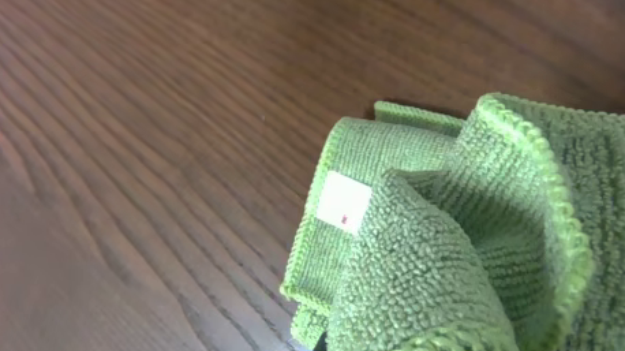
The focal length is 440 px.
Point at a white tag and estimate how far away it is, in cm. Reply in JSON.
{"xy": [344, 200], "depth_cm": 17.7}
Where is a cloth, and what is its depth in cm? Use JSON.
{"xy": [535, 290], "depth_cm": 8.0}
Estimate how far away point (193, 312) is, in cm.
22.5
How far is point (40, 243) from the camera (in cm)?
26.9
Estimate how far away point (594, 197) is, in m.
0.10
